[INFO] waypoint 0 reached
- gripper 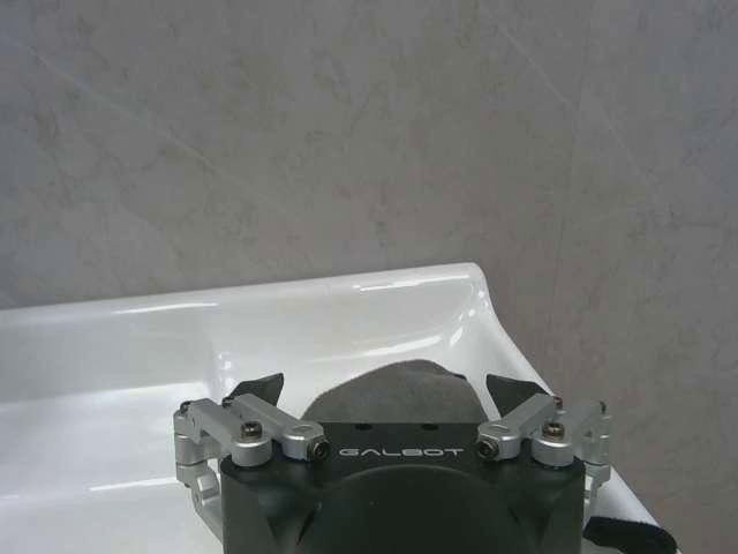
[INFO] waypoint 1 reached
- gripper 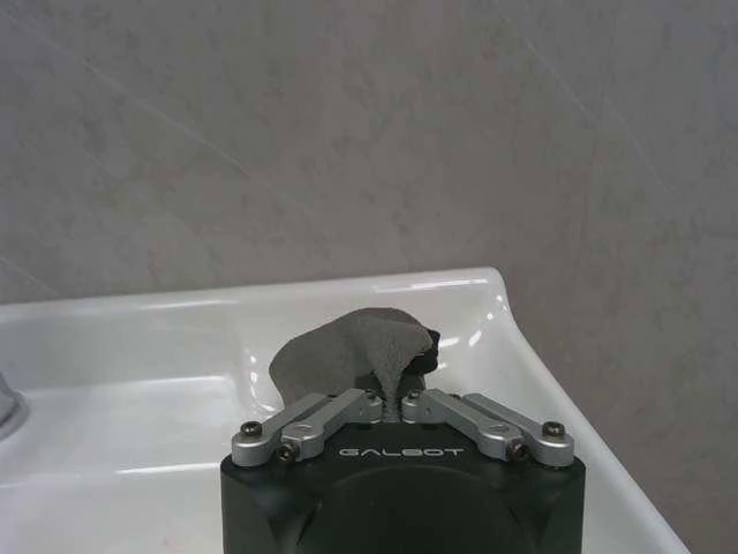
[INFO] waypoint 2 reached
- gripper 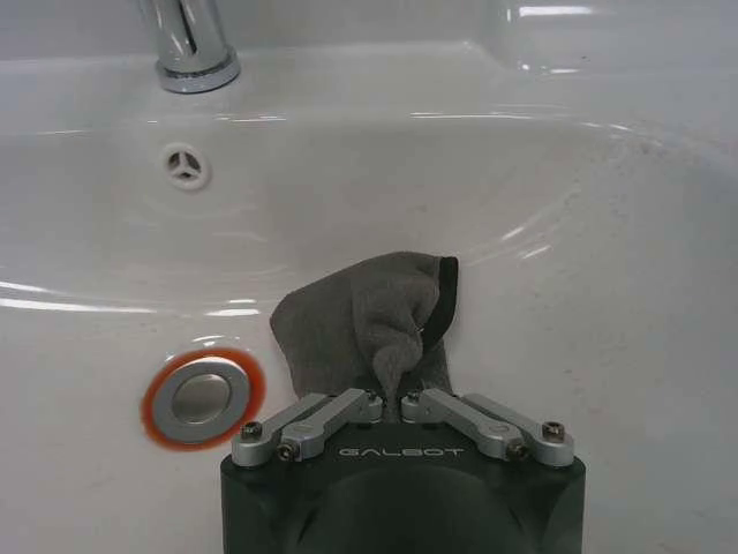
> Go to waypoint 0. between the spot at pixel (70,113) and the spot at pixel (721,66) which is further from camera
the spot at pixel (721,66)
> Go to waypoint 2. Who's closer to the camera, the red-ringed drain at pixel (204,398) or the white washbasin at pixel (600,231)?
the white washbasin
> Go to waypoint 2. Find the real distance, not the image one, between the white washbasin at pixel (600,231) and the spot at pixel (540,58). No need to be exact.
114 mm
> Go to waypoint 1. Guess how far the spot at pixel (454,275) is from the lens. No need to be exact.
374 mm
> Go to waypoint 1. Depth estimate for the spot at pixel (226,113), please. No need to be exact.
316 mm
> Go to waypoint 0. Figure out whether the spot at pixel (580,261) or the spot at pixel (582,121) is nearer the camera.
the spot at pixel (582,121)
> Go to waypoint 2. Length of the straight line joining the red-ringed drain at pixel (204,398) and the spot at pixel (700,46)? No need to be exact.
344 mm
